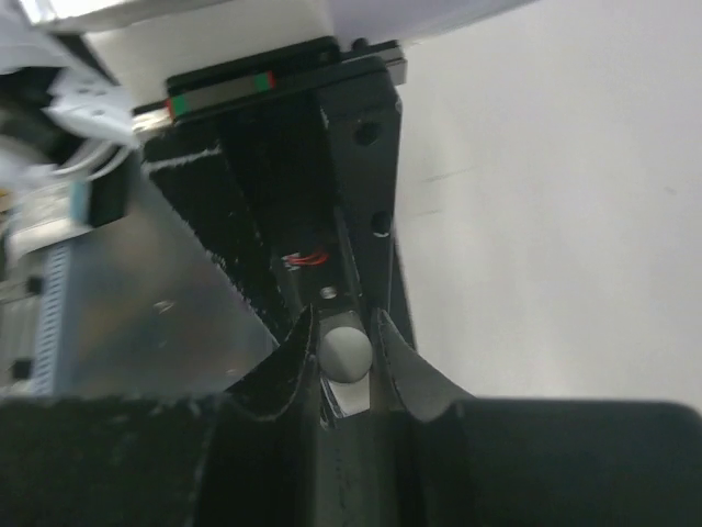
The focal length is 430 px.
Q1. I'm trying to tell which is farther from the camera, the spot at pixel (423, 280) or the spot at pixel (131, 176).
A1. The spot at pixel (131, 176).

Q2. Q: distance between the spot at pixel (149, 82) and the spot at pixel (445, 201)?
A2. Roughly 40.6 centimeters.

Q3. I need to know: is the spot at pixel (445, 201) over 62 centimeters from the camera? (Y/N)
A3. N.

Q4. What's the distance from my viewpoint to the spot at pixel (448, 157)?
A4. Roughly 49.9 centimeters.

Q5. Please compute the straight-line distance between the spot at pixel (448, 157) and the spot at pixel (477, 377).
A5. Roughly 25.0 centimeters.

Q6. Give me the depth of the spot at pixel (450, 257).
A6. Roughly 46.0 centimeters.

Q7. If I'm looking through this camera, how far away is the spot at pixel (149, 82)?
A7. Roughly 10.9 centimeters.

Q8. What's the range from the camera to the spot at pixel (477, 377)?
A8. Roughly 41.3 centimeters.

